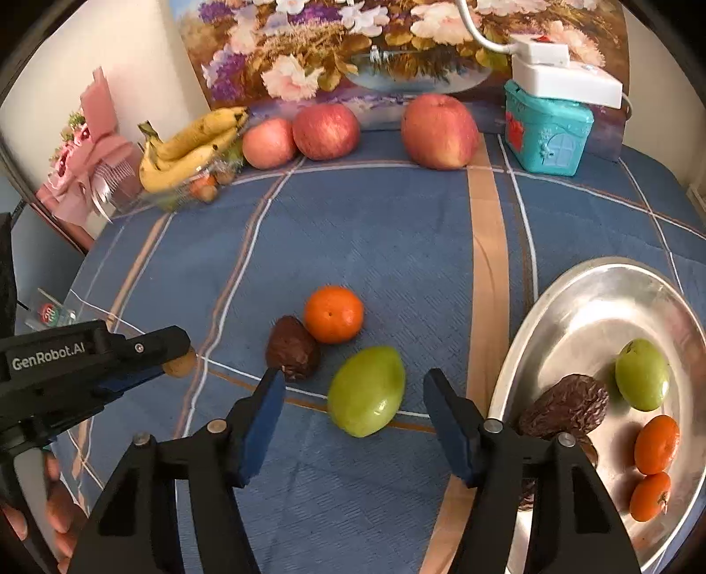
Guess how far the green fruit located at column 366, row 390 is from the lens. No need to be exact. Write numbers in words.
One hundred twenty-six millimetres
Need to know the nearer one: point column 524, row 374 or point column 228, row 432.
Point column 228, row 432
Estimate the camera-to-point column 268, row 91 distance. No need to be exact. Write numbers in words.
Two hundred sixty-seven millimetres
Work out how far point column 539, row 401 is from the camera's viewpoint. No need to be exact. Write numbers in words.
One hundred fourteen millimetres
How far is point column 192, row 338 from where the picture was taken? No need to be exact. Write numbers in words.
Two hundred eight millimetres
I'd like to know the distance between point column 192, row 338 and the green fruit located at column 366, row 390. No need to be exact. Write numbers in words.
One hundred seventy millimetres
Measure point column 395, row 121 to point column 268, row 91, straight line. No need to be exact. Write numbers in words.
One hundred seventy-six millimetres
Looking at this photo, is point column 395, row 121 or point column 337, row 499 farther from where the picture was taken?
Point column 395, row 121
